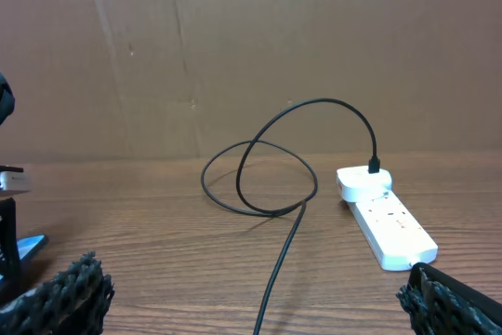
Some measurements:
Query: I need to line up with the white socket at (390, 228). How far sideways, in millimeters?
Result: Right by 145 mm.
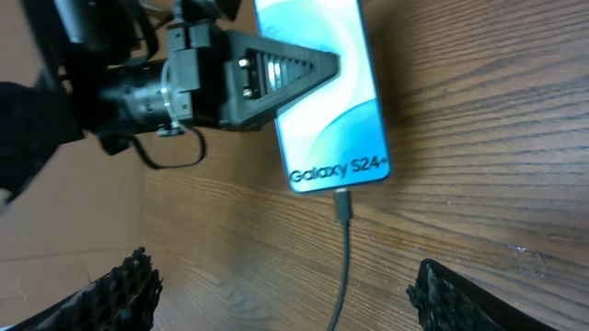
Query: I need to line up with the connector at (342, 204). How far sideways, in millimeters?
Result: Right by 36 mm.
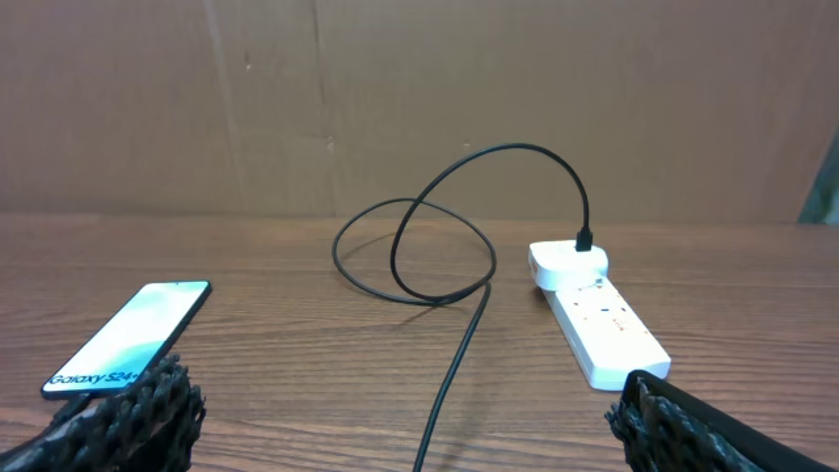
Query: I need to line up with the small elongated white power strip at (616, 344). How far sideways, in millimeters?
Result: Right by 159 mm.
